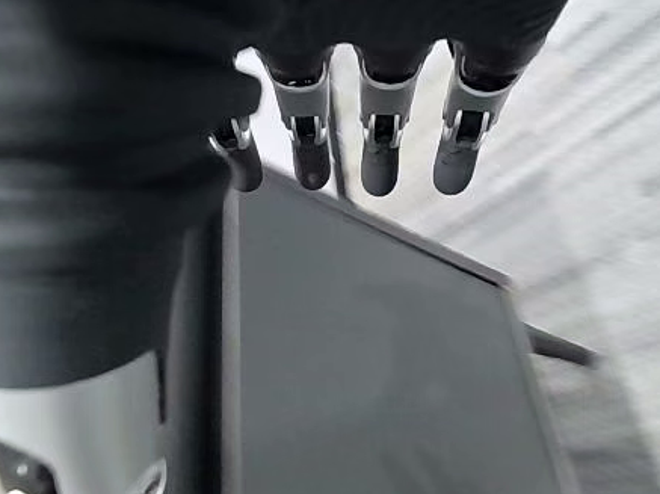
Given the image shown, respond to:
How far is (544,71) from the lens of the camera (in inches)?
35.16

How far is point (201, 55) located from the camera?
0.063 m

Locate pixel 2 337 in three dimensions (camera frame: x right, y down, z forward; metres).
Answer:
(-0.042, 0.012, 0.061)

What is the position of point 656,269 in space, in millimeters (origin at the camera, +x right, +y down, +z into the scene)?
(460, 32, 666)

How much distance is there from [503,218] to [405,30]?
2.744ft

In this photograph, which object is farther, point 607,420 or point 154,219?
point 607,420

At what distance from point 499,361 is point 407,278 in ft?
0.443

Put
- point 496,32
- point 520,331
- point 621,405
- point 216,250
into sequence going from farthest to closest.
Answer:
1. point 621,405
2. point 520,331
3. point 216,250
4. point 496,32

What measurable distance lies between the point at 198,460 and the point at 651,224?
0.716 meters

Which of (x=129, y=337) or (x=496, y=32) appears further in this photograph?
(x=496, y=32)

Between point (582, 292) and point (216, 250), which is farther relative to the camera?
point (582, 292)

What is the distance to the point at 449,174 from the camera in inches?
7.45

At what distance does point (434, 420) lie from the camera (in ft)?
1.162

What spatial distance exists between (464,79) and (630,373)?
67.2 centimetres

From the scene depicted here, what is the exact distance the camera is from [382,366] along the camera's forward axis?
0.345 m

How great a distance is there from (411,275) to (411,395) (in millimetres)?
114

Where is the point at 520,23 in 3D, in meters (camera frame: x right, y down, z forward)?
(0.035, -0.041, 0.092)

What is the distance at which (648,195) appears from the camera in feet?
2.306

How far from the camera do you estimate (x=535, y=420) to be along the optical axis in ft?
1.475

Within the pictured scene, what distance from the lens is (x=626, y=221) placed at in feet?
2.350

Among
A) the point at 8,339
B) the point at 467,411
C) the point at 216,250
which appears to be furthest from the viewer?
the point at 467,411

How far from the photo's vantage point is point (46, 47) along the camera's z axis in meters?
0.051

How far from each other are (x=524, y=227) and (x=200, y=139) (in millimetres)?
846
